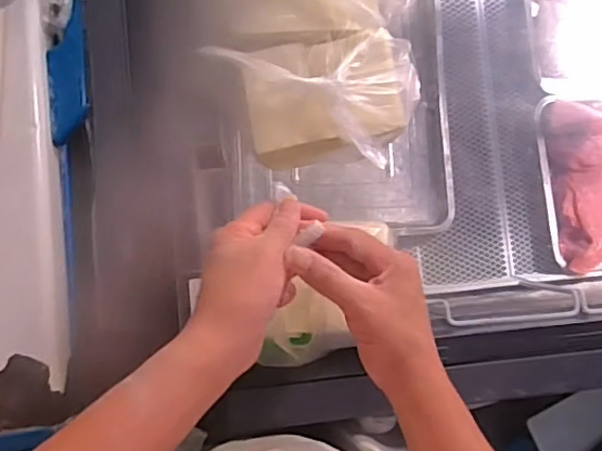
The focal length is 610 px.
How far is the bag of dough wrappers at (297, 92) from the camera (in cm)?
59.4
